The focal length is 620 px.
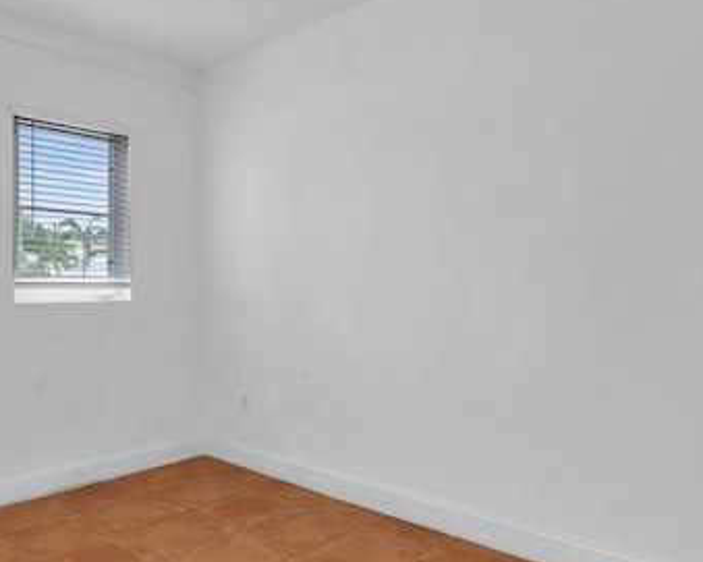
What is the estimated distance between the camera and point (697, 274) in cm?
228

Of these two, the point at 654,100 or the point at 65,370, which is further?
the point at 65,370

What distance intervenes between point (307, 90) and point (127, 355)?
202cm

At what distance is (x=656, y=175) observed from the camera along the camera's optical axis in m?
2.39

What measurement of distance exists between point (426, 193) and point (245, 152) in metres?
1.49

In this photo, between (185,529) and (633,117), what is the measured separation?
2744mm

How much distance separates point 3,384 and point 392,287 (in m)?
2.24

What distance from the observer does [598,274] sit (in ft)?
8.26

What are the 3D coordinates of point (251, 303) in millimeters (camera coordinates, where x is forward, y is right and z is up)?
(4012, -648, -158)

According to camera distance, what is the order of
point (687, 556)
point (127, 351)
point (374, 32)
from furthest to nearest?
point (127, 351)
point (374, 32)
point (687, 556)

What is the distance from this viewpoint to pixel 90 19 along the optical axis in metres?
3.55

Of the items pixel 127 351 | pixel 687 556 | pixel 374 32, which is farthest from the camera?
pixel 127 351

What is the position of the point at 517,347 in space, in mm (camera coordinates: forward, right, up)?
(2743, 737, -301)

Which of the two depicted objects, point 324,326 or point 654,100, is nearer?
point 654,100

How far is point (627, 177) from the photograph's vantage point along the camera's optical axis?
2.45 m

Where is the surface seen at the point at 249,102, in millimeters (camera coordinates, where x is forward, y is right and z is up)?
(4054, -656, 1137)

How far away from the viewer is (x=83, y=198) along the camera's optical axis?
3913mm

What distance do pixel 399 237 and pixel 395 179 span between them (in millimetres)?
301

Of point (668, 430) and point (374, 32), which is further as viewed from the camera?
point (374, 32)

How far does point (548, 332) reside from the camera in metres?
2.65

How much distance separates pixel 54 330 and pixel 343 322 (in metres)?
1.72

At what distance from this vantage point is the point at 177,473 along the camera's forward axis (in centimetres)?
391

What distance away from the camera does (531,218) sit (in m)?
2.72
